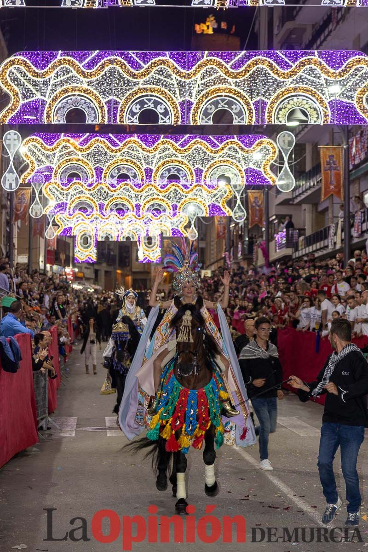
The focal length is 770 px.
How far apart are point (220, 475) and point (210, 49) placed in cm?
6940

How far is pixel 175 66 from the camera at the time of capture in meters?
20.3

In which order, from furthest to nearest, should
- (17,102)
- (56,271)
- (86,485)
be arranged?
(56,271)
(17,102)
(86,485)

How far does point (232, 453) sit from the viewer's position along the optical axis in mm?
11031

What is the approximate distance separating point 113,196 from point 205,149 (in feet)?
19.5

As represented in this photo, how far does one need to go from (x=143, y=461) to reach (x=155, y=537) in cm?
377

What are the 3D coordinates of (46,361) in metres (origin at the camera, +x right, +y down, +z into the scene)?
(-2.26, 1.41, 12.62)

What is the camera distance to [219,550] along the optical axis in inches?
245

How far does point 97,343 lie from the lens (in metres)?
36.8

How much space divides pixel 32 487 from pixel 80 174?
20.4 metres

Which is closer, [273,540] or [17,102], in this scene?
[273,540]

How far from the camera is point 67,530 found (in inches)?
265

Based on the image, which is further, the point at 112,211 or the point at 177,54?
the point at 112,211

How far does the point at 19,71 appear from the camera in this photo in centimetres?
1997

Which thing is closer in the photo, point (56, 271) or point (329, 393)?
point (329, 393)

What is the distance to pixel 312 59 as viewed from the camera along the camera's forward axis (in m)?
19.9

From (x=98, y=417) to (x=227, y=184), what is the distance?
15.8m

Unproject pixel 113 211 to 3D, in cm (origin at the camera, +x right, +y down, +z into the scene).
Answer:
(-298, -272, 3228)

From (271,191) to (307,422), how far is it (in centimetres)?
3999

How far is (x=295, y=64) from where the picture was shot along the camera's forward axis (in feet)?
65.7

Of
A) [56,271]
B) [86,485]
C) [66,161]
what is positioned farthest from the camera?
[56,271]

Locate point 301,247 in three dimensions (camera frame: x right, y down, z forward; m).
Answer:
(7.27, -1.74, 47.22)

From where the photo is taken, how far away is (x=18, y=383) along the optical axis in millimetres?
10203
